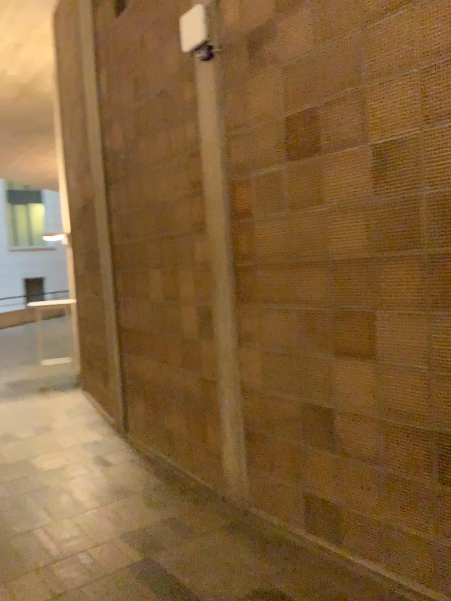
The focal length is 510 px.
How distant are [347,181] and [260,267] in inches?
28.4

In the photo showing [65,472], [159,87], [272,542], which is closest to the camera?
[272,542]

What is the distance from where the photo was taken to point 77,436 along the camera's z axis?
484cm

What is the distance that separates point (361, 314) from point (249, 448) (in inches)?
47.1

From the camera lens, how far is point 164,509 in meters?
3.29

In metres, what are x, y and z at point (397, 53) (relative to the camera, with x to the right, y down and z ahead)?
(0.72, -1.03, 2.12)

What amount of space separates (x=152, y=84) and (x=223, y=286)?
1.65 metres

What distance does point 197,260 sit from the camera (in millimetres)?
3326

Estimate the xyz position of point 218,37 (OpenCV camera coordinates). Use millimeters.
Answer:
(-46, -1515, 2936)

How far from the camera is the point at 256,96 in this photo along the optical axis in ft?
9.04

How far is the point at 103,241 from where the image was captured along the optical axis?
4.76 metres

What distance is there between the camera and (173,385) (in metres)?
3.79

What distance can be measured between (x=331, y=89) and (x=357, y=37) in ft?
0.78

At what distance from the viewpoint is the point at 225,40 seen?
114 inches

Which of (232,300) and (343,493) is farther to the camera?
(232,300)

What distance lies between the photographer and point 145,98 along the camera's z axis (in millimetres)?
3750

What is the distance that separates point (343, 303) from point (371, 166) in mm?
645

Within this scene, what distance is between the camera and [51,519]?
128 inches

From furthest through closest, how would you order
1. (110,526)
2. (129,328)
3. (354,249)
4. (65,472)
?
(129,328) → (65,472) → (110,526) → (354,249)

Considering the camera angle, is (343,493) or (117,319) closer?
(343,493)

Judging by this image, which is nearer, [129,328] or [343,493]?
[343,493]

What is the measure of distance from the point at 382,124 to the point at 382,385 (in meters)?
1.16

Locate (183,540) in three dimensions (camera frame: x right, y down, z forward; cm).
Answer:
(-25, 138, 290)
